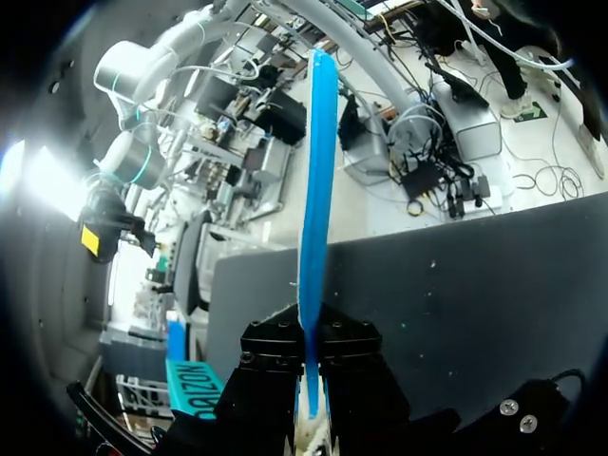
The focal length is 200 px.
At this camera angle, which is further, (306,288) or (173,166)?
(173,166)

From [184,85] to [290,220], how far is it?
15.850 ft

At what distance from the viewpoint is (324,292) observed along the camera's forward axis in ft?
0.857

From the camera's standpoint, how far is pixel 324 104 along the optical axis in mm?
57

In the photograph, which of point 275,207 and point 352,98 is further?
point 275,207

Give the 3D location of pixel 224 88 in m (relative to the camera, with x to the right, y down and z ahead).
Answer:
(-0.839, -1.424, 1.463)

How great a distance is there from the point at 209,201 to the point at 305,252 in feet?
11.802

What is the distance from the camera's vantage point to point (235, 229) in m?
2.622

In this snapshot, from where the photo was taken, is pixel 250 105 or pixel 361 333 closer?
pixel 361 333

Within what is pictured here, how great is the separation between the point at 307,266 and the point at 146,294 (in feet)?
17.734

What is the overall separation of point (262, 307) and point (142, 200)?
2.132 metres

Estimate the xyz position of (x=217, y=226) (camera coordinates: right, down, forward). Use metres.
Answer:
(-0.632, -0.048, 1.266)

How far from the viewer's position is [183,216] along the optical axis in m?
3.757

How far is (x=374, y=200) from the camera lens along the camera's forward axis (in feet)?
3.451

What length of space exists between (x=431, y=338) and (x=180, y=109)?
18.911 ft

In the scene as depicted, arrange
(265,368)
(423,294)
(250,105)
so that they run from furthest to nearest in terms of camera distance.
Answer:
1. (250,105)
2. (423,294)
3. (265,368)

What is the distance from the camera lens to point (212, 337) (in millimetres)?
536

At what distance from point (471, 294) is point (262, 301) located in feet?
1.128

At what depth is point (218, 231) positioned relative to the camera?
4.150 ft

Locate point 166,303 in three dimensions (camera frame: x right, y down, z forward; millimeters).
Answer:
(-3543, 1729, 3822)

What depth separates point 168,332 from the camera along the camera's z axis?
1.041 metres

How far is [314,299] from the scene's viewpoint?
0.263ft

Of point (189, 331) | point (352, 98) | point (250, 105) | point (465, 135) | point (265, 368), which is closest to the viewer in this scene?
point (265, 368)
